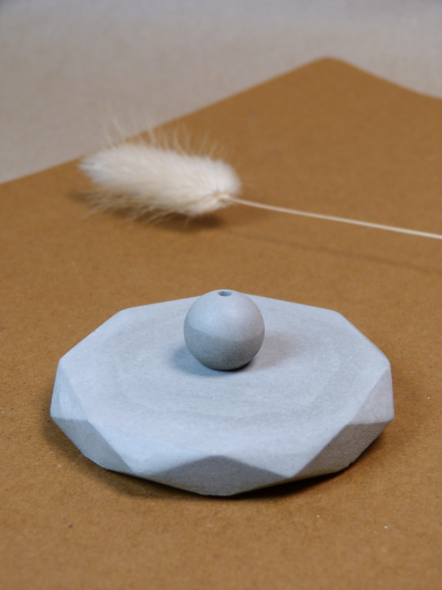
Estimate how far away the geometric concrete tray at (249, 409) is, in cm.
33.2
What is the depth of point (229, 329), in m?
0.311
